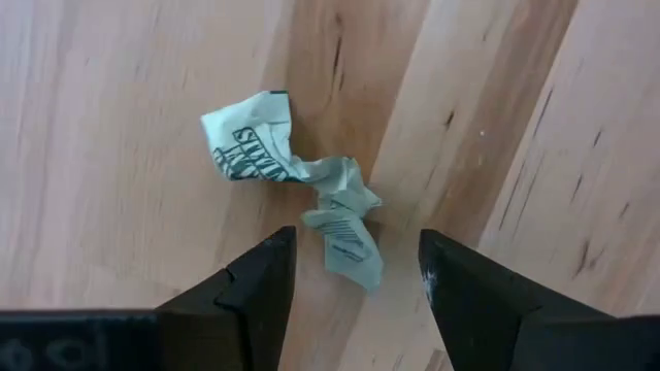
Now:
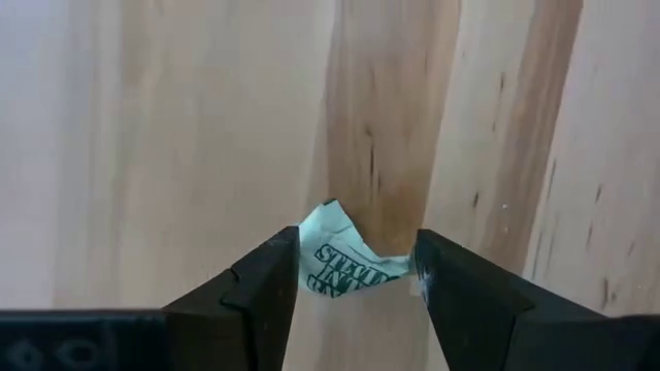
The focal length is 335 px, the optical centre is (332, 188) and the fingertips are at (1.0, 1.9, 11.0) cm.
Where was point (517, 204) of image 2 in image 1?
[498, 132]
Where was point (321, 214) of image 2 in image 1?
[260, 101]
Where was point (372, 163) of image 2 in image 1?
[337, 56]
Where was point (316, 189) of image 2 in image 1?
[271, 73]
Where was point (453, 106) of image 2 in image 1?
[440, 6]
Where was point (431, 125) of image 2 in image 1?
[412, 23]
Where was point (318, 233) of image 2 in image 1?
[245, 115]
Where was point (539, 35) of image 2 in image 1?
out of view
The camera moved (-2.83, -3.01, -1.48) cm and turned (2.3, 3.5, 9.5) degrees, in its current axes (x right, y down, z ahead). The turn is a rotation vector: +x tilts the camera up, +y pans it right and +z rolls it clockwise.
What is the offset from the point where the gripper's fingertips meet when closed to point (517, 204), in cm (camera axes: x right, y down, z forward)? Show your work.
Same point in image 1: (498, 132)
Lens distortion: small
Without the rotation = (498, 132) rotated by (-2.3, -3.5, -9.5) degrees = (462, 123)
Parallax in y = 123 − 204 = -81 px
Pixels from centre = 123 − 188 = -65 px
Depth = (focal length × move down − pixels from centre × move ahead) ÷ parallax = (335 × (-3.01) − (-65) × (-1.48)) ÷ (-81) = (-1008.35 − 96.2) ÷ (-81) = -1104.55 ÷ (-81) = 13.6 cm
Right of the camera = (x − centre x) × depth ÷ focal length = (517 − 332) × 13.6 ÷ 335 = 7.5 cm
Down from the camera = (y − centre y) × depth ÷ focal length = (204 − 188) × 13.6 ÷ 335 = 0.6 cm
Offset = (right, down, depth) − fingertips = (7.5, 0.6, 13.6) − (1.0, 1.9, 11.0) = (6.5, -1.3, 2.6) cm
Between the fingers? no
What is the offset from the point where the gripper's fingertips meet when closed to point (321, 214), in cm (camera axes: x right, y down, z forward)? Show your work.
Same point in image 1: (260, 101)
Lens distortion: small
Without the rotation = (260, 101) rotated by (-2.3, -3.5, -9.5) degrees = (227, 129)
Parallax in x = 227 − 321 = -94 px
Pixels from centre = 227 − 332 = -105 px
Depth = (focal length × move right − pixels from centre × move ahead) ÷ parallax = (335 × (-2.83) − (-105) × (-1.48)) ÷ (-94) = (-948.05 − 155.4) ÷ (-94) = -1103.45 ÷ (-94) = 11.7 cm
Right of the camera = (x − centre x) × depth ÷ focal length = (321 − 332) × 11.7 ÷ 335 = -0.4 cm
Down from the camera = (y − centre y) × depth ÷ focal length = (214 − 188) × 11.7 ÷ 335 = 0.9 cm
Offset = (right, down, depth) − fingertips = (-0.4, 0.9, 11.7) − (1.0, 1.9, 11.0) = (-1.4, -1.0, 0.7) cm
Between the fingers? maybe
